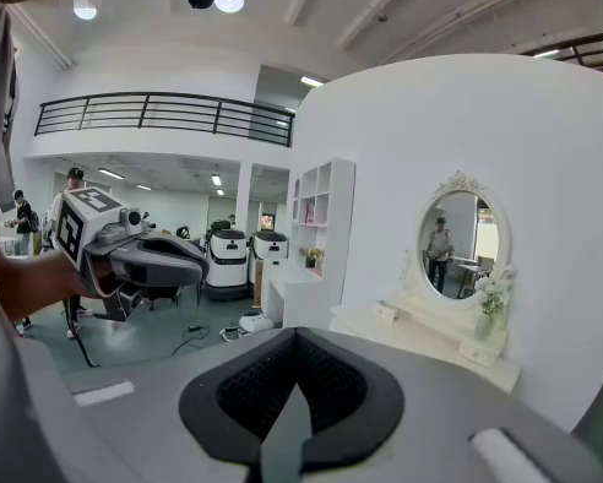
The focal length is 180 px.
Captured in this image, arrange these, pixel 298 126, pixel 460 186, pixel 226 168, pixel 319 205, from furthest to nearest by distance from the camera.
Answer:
1. pixel 226 168
2. pixel 298 126
3. pixel 319 205
4. pixel 460 186

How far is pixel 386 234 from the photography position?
134.8cm

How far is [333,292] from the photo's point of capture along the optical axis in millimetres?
1850

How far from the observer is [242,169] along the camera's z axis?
11.259 ft

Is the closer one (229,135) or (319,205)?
(319,205)

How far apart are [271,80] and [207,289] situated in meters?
5.254

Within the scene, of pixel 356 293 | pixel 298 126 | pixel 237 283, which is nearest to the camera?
pixel 356 293

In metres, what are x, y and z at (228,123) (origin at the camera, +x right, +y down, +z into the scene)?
(-1.562, -2.531, 3.372)

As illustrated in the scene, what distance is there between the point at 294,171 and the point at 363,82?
2.091 m

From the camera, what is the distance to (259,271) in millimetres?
2742

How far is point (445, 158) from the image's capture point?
86.8 centimetres

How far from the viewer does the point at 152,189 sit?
623.5cm

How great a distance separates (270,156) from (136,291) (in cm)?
387.2

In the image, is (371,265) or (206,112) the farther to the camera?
(206,112)

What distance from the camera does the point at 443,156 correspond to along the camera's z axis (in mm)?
882

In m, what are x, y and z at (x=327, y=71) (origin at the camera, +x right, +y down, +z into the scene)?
(0.698, -4.321, 3.656)

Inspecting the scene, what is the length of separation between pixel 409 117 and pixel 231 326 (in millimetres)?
2744

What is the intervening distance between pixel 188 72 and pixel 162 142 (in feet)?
6.349

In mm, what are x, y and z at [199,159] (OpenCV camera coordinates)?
(-2168, -1715, 3400)

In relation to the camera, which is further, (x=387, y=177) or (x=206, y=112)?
(x=206, y=112)

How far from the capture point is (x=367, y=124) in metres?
1.542

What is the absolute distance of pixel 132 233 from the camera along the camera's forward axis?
191 millimetres

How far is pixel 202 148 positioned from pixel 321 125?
238.2 cm
